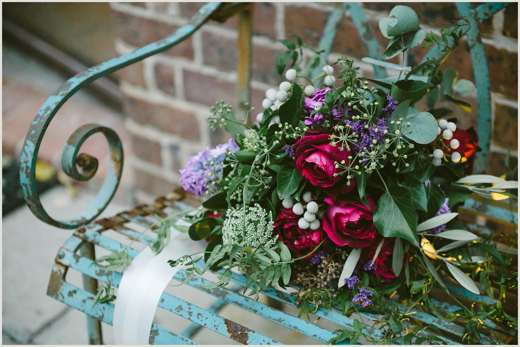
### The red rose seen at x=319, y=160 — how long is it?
~8.2 cm.

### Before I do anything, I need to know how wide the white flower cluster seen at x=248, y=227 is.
~6.6 cm.

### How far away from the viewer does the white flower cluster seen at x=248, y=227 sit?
~76.8 cm.

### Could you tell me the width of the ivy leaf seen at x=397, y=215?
~6.1 cm.

